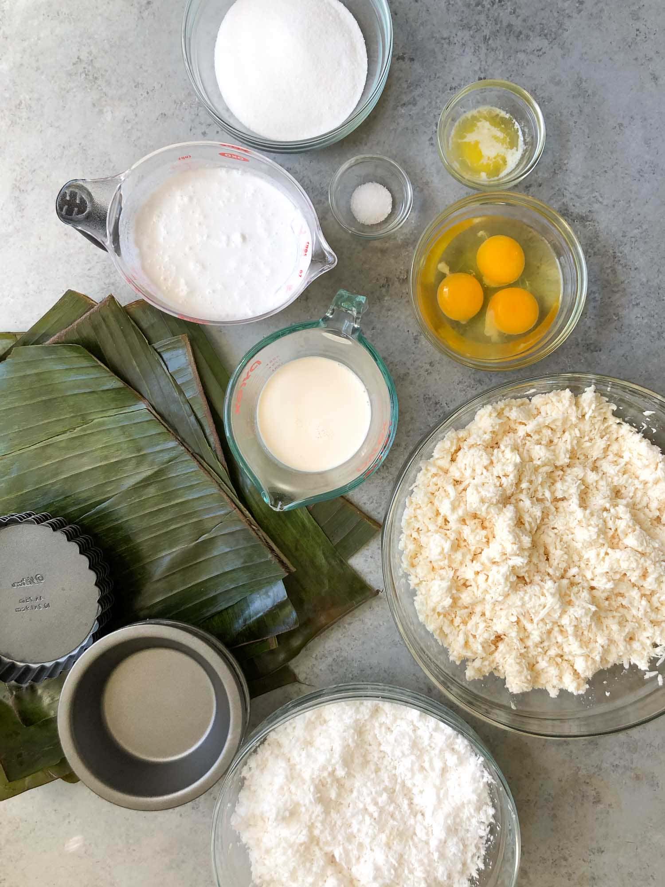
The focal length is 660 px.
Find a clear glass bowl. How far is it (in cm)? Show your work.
Position in the image: (556, 243)
Edges: (410, 291), (584, 260)
Apparent size = √((584 - 410)² + (291 - 260)²) = 177 px
True size ≈ 12.6 cm
Depth = focal length · true size / apparent size = 660 · 12.6 / 177 = 47.0 cm
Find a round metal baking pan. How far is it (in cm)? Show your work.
Position in the image: (153, 714)
Edges: (80, 778), (226, 650)
Apparent size = √((226 - 80)² + (778 - 650)²) = 194 px
True size ≈ 13.2 cm
Depth = focal length · true size / apparent size = 660 · 13.2 / 194 = 44.9 cm
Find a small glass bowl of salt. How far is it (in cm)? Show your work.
Position in the image: (370, 196)
Edges: (340, 166), (400, 225)
Apparent size = √((400 - 340)² + (225 - 166)²) = 84 px
True size ≈ 6.2 cm
Depth = focal length · true size / apparent size = 660 · 6.2 / 84 = 48.7 cm
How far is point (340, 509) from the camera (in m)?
0.492
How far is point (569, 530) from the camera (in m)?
0.430
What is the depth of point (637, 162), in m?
0.483
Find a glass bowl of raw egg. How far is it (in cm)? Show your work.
Position in the image: (497, 280)
Edges: (453, 358), (543, 204)
Apparent size = √((543 - 453)² + (358 - 204)²) = 178 px
True size ≈ 12.9 cm
Depth = focal length · true size / apparent size = 660 · 12.9 / 178 = 47.8 cm
